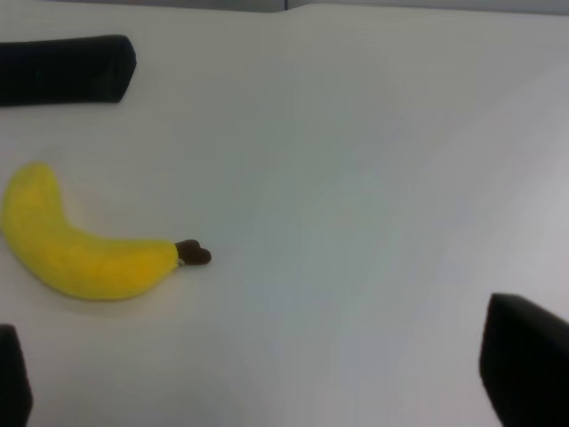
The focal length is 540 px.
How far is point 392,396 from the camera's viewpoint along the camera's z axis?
0.349 m

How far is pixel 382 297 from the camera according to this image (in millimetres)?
388

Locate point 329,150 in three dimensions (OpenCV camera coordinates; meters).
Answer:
(0.034, -0.064, 0.467)

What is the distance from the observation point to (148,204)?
0.442 meters

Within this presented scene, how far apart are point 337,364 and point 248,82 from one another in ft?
0.939

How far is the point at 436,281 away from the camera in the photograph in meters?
0.394

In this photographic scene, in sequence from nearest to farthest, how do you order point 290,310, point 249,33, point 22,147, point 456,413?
point 456,413, point 290,310, point 22,147, point 249,33

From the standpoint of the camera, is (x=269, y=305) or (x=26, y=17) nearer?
(x=269, y=305)

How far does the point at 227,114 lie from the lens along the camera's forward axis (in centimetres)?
49.6

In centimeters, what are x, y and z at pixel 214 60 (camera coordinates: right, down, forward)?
(-7.4, -16.1, 53.9)

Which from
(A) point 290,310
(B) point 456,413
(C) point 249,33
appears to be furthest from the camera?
(C) point 249,33

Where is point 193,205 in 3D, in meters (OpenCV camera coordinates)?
(-0.078, -0.015, 0.439)

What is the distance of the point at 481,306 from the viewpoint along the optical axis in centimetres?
38.2

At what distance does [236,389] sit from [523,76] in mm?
382

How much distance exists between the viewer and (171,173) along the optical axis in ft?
1.506

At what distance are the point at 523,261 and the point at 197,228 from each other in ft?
0.803

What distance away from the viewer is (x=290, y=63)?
0.533 metres

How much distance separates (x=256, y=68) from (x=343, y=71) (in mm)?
84

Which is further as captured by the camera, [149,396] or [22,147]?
[22,147]

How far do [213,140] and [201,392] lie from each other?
220mm

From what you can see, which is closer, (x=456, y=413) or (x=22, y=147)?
(x=456, y=413)

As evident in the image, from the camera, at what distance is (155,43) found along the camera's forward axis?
55.7 centimetres

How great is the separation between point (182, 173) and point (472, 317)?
253 millimetres
